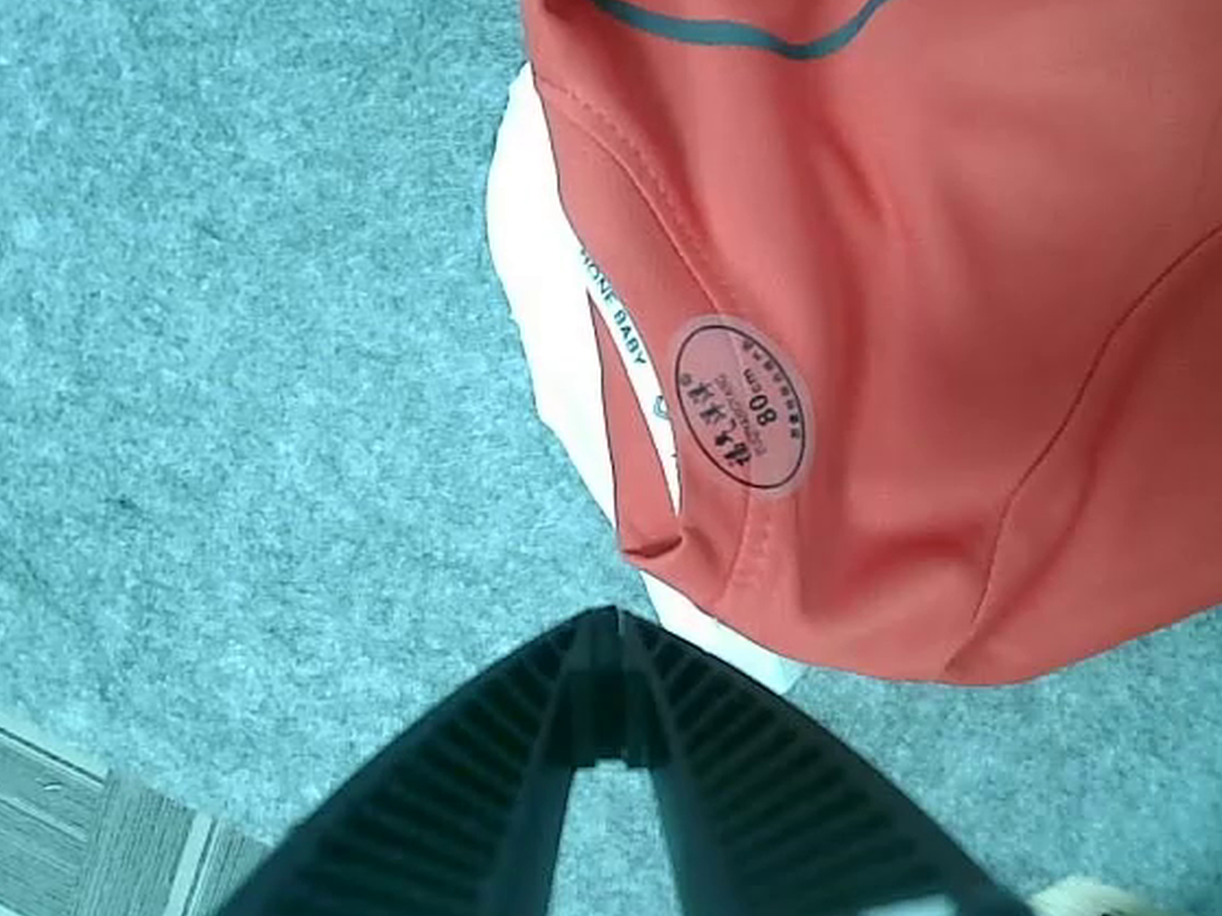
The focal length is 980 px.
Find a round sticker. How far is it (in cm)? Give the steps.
Position in the image: (742, 405)
Edges: (680, 344), (802, 466)
Size in pixels = √((802 - 680)² + (466 - 344)²) = 173 px
True size ≈ 3.3 cm
Depth = focal length · true size / size in pixels = 980 · 3.3 / 173 = 18.7 cm
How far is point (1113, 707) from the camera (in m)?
0.234
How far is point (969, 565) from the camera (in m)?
0.207
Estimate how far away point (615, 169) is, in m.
0.187
